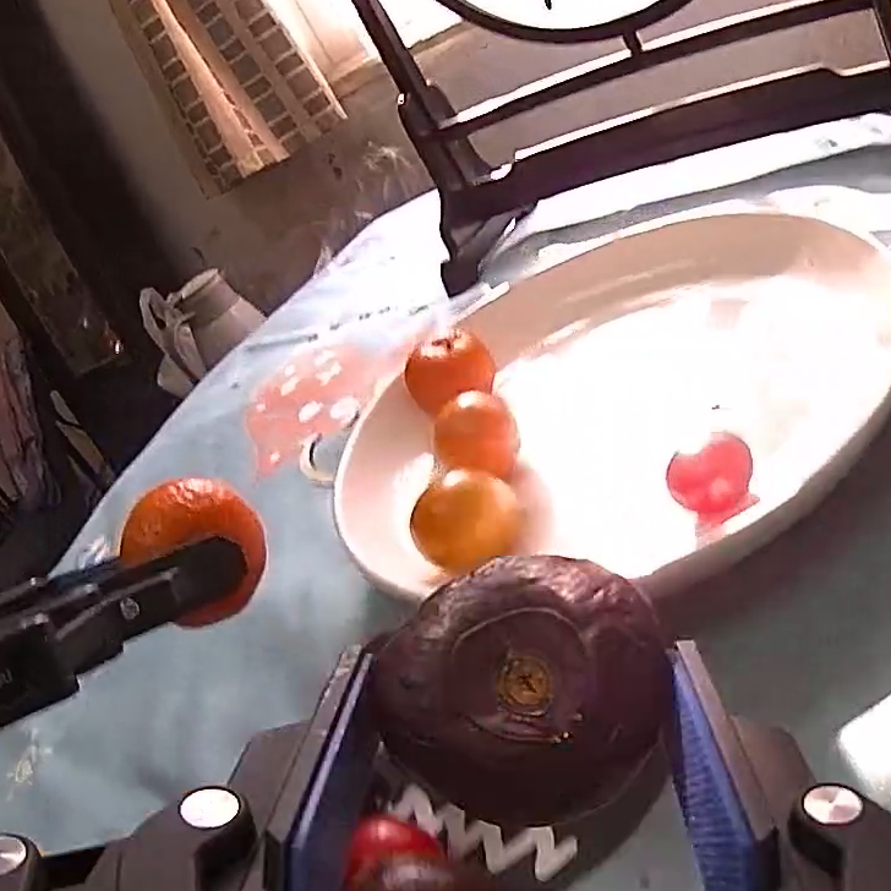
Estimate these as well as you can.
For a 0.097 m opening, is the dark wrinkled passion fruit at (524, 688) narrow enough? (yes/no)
Yes.
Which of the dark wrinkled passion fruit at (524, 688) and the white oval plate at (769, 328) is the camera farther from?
The white oval plate sits farther back.
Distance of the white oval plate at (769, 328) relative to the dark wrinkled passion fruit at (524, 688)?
Looks like 0.253 m.
